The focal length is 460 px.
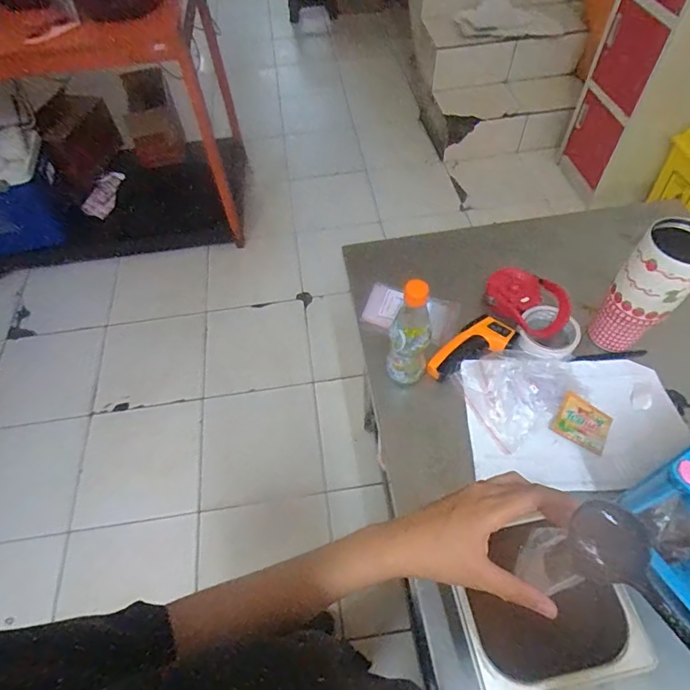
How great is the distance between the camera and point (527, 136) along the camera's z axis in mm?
2276

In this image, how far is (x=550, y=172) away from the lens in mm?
2135

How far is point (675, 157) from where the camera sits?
1.91 m

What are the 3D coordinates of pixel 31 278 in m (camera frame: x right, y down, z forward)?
(-1.256, -0.266, 1.850)

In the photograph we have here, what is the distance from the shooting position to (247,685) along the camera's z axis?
0.32 meters

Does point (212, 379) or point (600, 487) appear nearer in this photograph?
point (600, 487)

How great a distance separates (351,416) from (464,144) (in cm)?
149.3

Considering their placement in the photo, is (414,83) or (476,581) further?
(414,83)

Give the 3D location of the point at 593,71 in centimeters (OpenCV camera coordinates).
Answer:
(105.3, -115.8, 195.5)

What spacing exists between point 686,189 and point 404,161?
3.927 ft

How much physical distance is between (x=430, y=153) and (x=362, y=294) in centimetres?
160.8

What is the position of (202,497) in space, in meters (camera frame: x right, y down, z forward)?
(-0.505, 0.539, 1.631)

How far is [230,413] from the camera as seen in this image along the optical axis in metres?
1.72

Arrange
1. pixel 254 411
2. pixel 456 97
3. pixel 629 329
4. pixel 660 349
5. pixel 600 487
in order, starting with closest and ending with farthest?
pixel 600 487 < pixel 629 329 < pixel 660 349 < pixel 254 411 < pixel 456 97

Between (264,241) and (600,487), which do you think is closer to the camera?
(600,487)

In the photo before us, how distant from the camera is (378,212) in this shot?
7.148ft

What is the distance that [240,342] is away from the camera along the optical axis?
5.907 ft

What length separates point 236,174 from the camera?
2.19 m

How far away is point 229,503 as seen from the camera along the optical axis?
165.0cm

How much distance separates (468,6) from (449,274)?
182.0cm

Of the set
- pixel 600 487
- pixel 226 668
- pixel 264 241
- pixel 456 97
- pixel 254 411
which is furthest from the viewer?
pixel 456 97

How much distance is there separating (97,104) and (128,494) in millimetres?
1398

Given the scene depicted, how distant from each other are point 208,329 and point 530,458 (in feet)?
4.60
